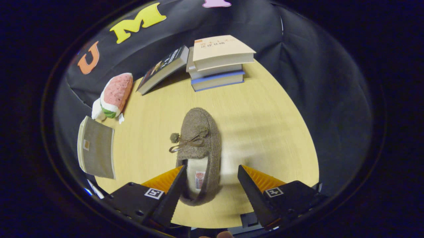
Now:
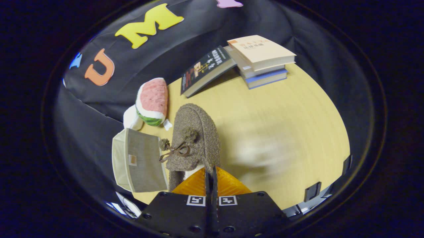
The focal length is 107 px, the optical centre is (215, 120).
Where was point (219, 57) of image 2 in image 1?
[173, 57]
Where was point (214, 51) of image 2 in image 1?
[176, 51]
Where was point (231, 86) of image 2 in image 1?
[179, 88]
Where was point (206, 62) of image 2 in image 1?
[164, 61]
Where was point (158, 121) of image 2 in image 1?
[112, 114]
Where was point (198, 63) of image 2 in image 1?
[160, 62]
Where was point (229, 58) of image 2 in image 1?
[179, 57]
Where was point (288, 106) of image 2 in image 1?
[231, 115]
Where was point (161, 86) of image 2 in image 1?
[125, 81]
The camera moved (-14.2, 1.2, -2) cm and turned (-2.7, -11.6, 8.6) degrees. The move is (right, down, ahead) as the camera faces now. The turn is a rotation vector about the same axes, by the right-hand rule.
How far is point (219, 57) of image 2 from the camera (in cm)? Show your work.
Match in image 1: (173, 57)
Lens distortion: too large to triangulate
Depth by eye ≈ 33.6 cm
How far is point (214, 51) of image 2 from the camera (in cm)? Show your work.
Match in image 1: (176, 51)
Lens distortion: too large to triangulate
Depth by eye ≈ 37.4 cm
